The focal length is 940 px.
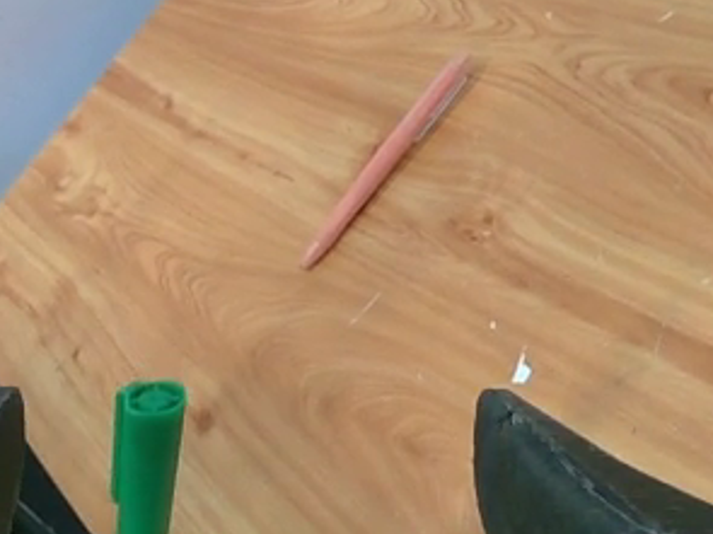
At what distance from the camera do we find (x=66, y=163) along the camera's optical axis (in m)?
0.703

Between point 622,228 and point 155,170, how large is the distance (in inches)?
13.08

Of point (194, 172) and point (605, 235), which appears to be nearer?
point (605, 235)

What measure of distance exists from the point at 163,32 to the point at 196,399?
34.8 centimetres

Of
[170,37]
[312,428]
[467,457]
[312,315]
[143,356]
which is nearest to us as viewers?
[467,457]

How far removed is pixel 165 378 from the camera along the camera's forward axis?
519mm

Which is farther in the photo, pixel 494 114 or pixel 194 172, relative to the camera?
pixel 194 172

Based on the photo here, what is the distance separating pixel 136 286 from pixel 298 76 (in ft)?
0.552

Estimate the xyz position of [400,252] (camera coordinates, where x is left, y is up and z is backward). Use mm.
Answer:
(-21, 7, -478)

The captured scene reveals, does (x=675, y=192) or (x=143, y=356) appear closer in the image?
(x=675, y=192)

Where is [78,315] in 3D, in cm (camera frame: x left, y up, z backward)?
(18.0, -3.1, -59.3)

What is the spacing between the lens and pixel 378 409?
43.4 centimetres

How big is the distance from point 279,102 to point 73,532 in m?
0.407

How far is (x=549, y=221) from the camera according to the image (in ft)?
1.442

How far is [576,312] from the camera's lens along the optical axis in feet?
1.337

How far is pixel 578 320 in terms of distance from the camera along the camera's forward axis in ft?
1.330

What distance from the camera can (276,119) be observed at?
0.590m

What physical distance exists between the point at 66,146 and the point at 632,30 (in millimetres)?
433

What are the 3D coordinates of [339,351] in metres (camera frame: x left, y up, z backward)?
(0.009, -0.042, -0.464)

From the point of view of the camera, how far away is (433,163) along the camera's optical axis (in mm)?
498

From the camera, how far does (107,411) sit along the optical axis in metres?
0.530

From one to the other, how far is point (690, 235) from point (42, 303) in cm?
41.6

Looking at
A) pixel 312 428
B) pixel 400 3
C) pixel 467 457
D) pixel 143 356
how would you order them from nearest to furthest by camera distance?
pixel 467 457
pixel 312 428
pixel 143 356
pixel 400 3
